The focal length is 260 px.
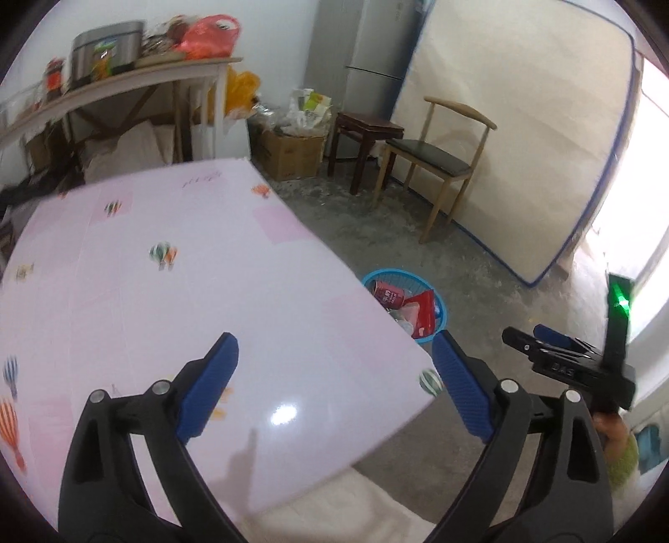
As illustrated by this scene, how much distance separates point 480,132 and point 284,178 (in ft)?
4.053

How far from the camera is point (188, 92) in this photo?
133.4 centimetres

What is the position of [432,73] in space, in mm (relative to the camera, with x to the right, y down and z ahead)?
(651, -1309, 1295)

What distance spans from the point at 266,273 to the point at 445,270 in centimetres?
106.1

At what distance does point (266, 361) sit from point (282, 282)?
0.101 m

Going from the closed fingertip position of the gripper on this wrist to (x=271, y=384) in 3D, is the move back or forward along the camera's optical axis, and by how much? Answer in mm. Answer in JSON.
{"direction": "forward", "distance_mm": 70}

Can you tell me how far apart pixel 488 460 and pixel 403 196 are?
1763mm

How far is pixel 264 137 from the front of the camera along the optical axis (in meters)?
1.480

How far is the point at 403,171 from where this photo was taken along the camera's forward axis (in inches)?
67.25

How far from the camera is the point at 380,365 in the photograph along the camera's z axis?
23.3 centimetres

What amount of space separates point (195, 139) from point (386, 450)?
1756mm

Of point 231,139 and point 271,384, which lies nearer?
point 271,384

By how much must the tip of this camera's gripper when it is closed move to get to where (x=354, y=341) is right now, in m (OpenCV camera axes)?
(0.018, 0.040, 0.119)

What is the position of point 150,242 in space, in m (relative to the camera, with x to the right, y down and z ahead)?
(-0.263, -0.033, 0.294)

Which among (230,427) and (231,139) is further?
(231,139)

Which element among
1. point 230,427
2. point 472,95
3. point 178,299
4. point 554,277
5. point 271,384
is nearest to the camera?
point 230,427

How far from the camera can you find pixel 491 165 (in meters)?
1.204

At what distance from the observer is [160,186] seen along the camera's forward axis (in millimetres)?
405

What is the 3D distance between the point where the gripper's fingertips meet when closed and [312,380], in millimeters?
106

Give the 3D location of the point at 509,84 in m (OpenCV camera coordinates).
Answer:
(0.985, -1.038, 0.931)

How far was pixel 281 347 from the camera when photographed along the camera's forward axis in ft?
0.755

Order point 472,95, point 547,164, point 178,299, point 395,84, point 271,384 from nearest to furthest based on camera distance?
point 271,384 → point 178,299 → point 547,164 → point 472,95 → point 395,84

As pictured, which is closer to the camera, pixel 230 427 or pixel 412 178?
pixel 230 427

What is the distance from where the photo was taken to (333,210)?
135.5 centimetres

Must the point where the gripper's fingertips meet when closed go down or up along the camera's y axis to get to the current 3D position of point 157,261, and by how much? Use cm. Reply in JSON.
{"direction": "up", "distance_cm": 4.1}

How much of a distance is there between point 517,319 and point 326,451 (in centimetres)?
122.2

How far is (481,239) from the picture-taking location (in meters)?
1.398
